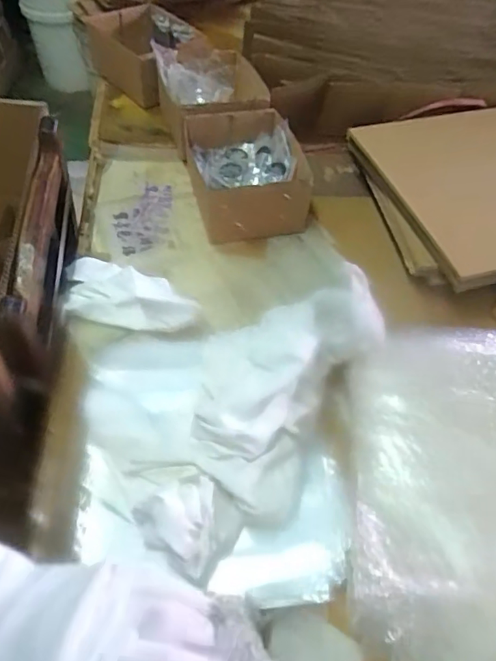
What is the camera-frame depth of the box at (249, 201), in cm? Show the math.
Opposite edges: (246, 110), (246, 241)
Actual span parallel to the image plane ≈ 19.8 cm
Span in pixels = 241 - 110 = 131 px
Focal length ≈ 510 px
Distance = focal length · actual span / span in pixels = 510 · 19.8 / 131 = 77.1 cm
